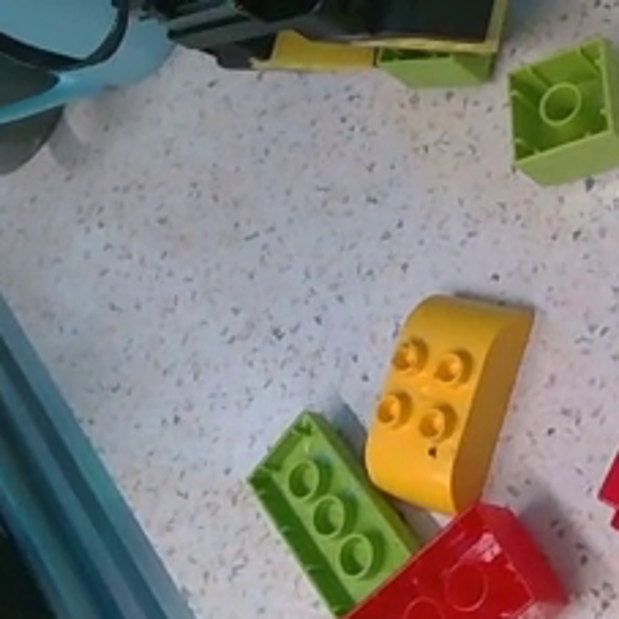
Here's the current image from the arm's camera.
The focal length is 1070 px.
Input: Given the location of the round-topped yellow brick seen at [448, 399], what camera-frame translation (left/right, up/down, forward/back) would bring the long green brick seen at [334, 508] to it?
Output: 0.034 m right / 0.035 m up / 0.023 m back
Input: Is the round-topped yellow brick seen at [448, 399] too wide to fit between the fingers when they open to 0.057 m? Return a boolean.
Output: false
